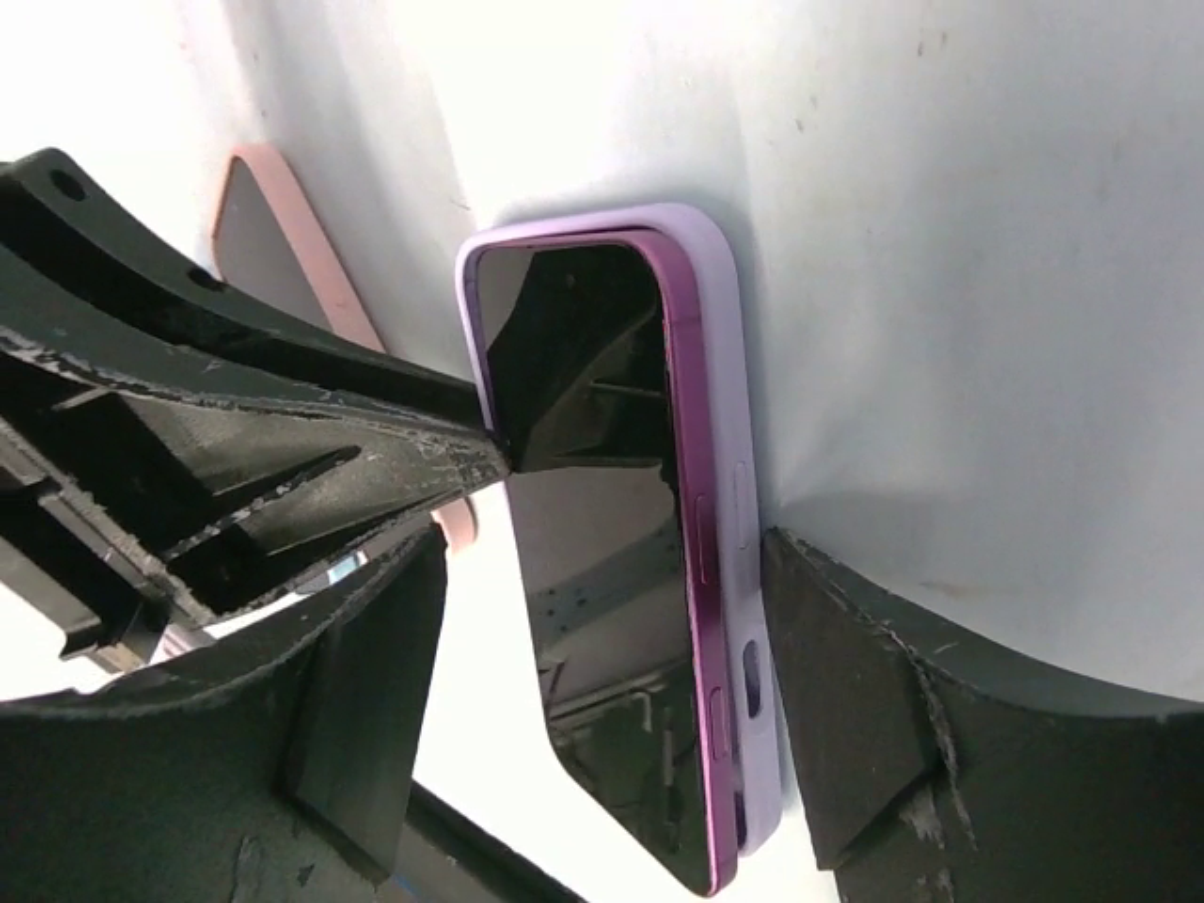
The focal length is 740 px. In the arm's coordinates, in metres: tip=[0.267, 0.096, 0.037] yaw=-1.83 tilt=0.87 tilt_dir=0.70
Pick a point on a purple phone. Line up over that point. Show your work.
Purple phone: pixel (616, 535)
Spot straight below the gripper: (624, 529)
Offset right in the picture: about -0.003 m
Offset up in the picture: about -0.003 m
Picture right, in the arm's axes = (cos(yaw), sin(yaw)) = (cos(-1.83), sin(-1.83)) = (-0.256, -0.967)
Picture up, in the arm's axes = (-sin(yaw), cos(yaw)) = (0.967, -0.256)
Move = offset right * picture right + offset up * picture up = -0.003 * (-0.256, -0.967) + (-0.003) * (0.967, -0.256) = (-0.002, 0.004) m
Target = tip + move = (0.267, 0.096) + (-0.002, 0.004) = (0.265, 0.100) m
Length of the move = sqrt((-0.002)^2 + 0.004^2) = 0.004 m
Lined up already (within 0.02 m)? 0.004 < 0.02, so yes
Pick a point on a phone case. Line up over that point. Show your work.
Phone case: pixel (666, 258)
Spot straight below the gripper: (624, 529)
Offset right in the picture: about 0.009 m
Offset up in the picture: about 0.056 m
Picture right, in the arm's axes = (cos(yaw), sin(yaw)) = (cos(-1.83), sin(-1.83)) = (-0.256, -0.967)
Picture up, in the arm's axes = (-sin(yaw), cos(yaw)) = (0.967, -0.256)
Move = offset right * picture right + offset up * picture up = 0.009 * (-0.256, -0.967) + 0.056 * (0.967, -0.256) = (0.052, -0.023) m
Target = tip + move = (0.267, 0.096) + (0.052, -0.023) = (0.319, 0.073) m
Length of the move = sqrt(0.052^2 + (-0.023)^2) = 0.057 m
Lined up already (within 0.02 m)? 0.057 >= 0.02, so no
